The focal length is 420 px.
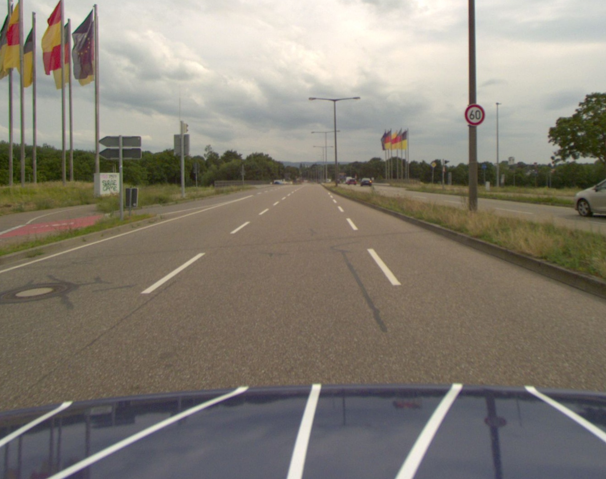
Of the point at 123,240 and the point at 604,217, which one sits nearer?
the point at 123,240

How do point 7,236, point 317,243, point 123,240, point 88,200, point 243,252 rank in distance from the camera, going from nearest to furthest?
point 243,252, point 317,243, point 123,240, point 7,236, point 88,200

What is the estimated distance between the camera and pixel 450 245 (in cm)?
863

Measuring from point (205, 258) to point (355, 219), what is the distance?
5.93 metres

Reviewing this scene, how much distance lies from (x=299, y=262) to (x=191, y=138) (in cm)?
2750

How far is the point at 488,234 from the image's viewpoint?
337 inches

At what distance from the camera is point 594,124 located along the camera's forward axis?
42071mm

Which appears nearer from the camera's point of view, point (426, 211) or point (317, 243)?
point (317, 243)

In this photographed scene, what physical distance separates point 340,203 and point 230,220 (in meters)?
6.07

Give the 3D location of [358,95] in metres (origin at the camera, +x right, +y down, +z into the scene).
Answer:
(6.01, -15.74, 43.66)

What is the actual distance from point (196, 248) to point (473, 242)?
6.27 m

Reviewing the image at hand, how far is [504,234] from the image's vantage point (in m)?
8.13

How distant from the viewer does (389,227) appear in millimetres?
11521

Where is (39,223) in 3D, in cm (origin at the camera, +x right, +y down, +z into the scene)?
(-1274, -86, 2070)

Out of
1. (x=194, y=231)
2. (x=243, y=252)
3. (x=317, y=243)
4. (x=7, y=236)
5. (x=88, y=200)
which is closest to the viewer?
(x=243, y=252)

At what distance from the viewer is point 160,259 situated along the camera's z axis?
9070mm

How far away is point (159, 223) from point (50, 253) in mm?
6270

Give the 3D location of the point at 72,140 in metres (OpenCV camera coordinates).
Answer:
(-22.82, -9.91, 40.96)

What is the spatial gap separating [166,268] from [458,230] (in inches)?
249

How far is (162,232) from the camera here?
13.6 metres

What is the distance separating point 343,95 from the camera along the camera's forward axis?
43.8 meters

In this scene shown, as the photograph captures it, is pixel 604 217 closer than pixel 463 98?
No

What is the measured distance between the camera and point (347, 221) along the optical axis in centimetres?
1305
